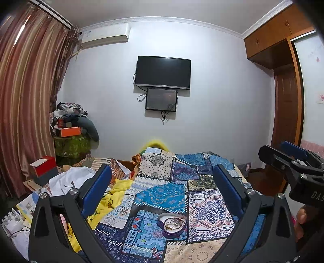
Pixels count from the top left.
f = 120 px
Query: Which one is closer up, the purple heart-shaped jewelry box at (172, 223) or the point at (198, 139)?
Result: the purple heart-shaped jewelry box at (172, 223)
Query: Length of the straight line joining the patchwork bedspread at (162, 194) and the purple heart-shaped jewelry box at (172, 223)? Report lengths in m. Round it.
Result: 0.2 m
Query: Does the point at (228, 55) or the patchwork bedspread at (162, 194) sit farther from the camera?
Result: the point at (228, 55)
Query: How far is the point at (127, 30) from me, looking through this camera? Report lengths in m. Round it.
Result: 1.3 m
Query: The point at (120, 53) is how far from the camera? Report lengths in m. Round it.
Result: 1.5 m
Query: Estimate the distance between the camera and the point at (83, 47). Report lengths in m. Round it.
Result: 1.5 m
